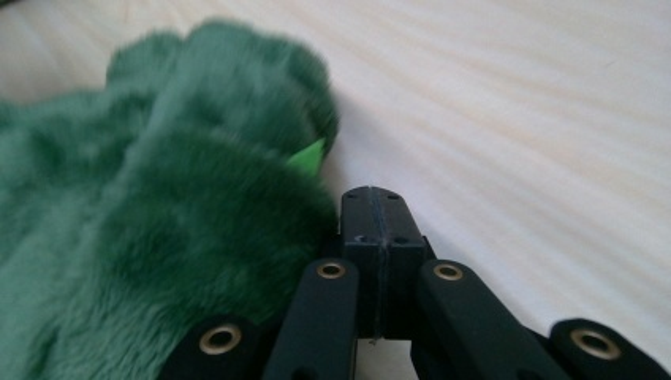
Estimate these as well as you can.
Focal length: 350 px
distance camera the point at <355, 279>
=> 6.5 centimeters
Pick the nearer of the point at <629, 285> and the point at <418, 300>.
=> the point at <418, 300>
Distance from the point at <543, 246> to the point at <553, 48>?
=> 11.3 centimeters
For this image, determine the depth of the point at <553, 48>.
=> 17.9 centimeters
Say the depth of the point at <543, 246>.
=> 13.0 centimeters
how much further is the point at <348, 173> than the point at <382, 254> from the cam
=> 8.1 centimeters
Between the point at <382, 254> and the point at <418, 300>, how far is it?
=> 1.2 centimeters
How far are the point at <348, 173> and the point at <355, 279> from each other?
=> 9.3 centimeters
